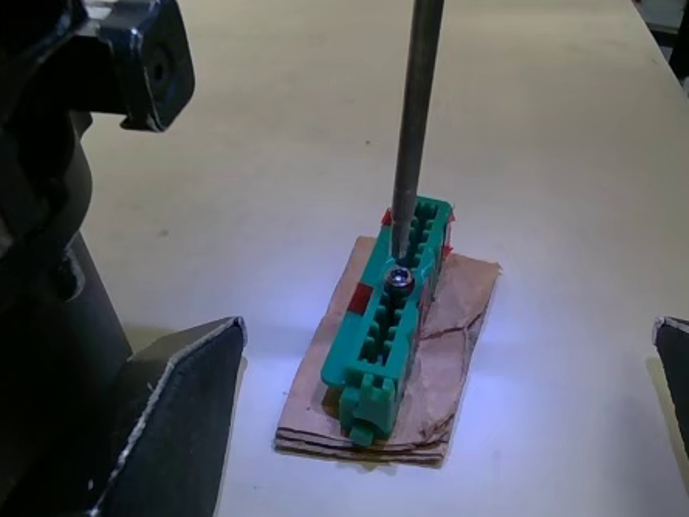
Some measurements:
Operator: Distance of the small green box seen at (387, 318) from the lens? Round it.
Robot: Approximately 10 centimeters
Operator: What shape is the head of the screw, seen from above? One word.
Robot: Round
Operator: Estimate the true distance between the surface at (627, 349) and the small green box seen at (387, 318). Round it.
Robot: Approximately 4 centimeters
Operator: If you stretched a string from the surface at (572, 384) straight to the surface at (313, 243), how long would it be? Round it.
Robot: Approximately 6 centimeters
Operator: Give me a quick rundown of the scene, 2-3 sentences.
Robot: A green plastic part with red marks sits on a layered brown pad on a pale tabletop, with a screw on top of it. A thin metal rod comes down from above, its tip close to the screw. Dark gripper parts show at the left and right edges.
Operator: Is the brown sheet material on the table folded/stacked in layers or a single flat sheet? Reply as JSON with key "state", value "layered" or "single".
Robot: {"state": "layered"}
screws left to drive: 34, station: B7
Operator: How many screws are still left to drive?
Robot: There are 34 screws left to drive.
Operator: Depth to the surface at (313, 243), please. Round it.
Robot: Approximately 13 centimeters
